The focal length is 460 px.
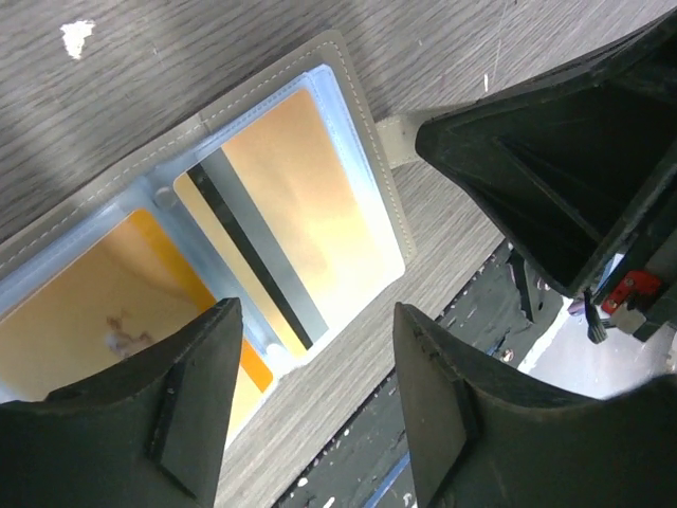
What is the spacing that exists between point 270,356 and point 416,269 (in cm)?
9.5

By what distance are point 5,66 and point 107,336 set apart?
0.071m

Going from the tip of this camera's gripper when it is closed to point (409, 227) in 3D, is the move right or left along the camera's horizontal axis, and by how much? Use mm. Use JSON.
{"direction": "right", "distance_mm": 42}

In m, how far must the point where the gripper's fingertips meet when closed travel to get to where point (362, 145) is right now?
0.065

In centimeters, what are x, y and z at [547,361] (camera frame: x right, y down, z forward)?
(16.9, 8.7, 37.4)

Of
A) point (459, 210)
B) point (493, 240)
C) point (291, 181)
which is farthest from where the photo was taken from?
point (493, 240)

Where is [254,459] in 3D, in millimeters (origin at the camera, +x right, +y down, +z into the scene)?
(-36, 87, 192)

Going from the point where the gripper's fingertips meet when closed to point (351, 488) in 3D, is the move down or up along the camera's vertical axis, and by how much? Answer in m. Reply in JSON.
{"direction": "down", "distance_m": 0.107}

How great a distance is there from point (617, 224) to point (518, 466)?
0.083m

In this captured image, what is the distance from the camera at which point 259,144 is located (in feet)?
0.468

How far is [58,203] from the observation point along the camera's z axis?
0.120 metres

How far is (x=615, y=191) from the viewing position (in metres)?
0.123

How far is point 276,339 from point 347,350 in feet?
0.175

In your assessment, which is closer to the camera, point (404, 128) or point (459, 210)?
point (404, 128)

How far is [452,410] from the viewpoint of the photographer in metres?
0.086

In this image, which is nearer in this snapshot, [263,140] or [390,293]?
[263,140]

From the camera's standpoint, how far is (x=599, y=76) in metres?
0.109

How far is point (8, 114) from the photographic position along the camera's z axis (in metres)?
0.108

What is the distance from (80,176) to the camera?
0.122 meters

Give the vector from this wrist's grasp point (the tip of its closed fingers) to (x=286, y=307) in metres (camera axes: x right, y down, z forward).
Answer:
(-0.011, 0.001, 0.018)

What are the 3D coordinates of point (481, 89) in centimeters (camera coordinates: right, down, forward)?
(7.1, -8.2, 23.0)

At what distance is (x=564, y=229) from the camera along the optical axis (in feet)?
0.473

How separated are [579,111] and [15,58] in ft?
0.462

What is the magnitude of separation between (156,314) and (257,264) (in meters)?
0.037

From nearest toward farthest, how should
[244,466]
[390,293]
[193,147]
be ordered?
1. [193,147]
2. [244,466]
3. [390,293]

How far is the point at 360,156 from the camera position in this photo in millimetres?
171

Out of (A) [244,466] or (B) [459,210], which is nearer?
(A) [244,466]
